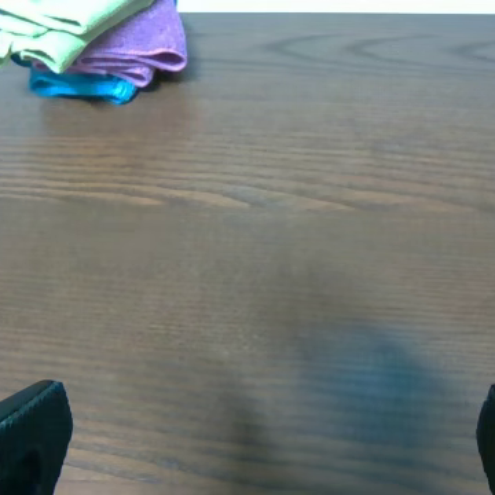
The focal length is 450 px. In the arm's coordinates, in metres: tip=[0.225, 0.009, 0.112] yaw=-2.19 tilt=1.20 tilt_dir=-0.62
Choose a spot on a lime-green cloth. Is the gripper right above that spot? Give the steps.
Lime-green cloth: at (41, 29)
Spot straight below the gripper: below the picture
Offset right in the picture ≈ -0.175 m
Offset up in the picture ≈ 0.309 m
Picture right, in the arm's axes = (cos(yaw), sin(yaw)) = (cos(-2.19), sin(-2.19)) = (-0.580, -0.814)
Picture up, in the arm's axes = (-sin(yaw), cos(yaw)) = (0.814, -0.580)
Move = offset right × picture right + offset up × picture up = -0.175 × (-0.580, -0.814) + 0.309 × (0.814, -0.580) = (0.353, -0.037) m
Goal = tip + move = (0.225, 0.009) + (0.353, -0.037) = (0.578, -0.028) m
Length of the move = √(0.353² + (-0.037)²) = 0.355 m
Lined up (within 0.02 m)? 0.355 ≥ 0.02, so no
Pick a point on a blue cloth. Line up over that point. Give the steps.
Blue cloth: at (109, 88)
Spot straight below the gripper: below the picture
Offset right in the picture ≈ -0.148 m
Offset up in the picture ≈ 0.337 m
Picture right, in the arm's axes = (cos(yaw), sin(yaw)) = (cos(-2.19), sin(-2.19)) = (-0.580, -0.814)
Picture up, in the arm's axes = (-sin(yaw), cos(yaw)) = (0.814, -0.580)
Move = offset right × picture right + offset up × picture up = -0.148 × (-0.580, -0.814) + 0.337 × (0.814, -0.580) = (0.360, -0.075) m
Goal = tip + move = (0.225, 0.009) + (0.360, -0.075) = (0.585, -0.066) m
Length of the move = √(0.360² + (-0.075)²) = 0.368 m
Lined up already (within 0.02 m)? 0.368 ≥ 0.02, so no
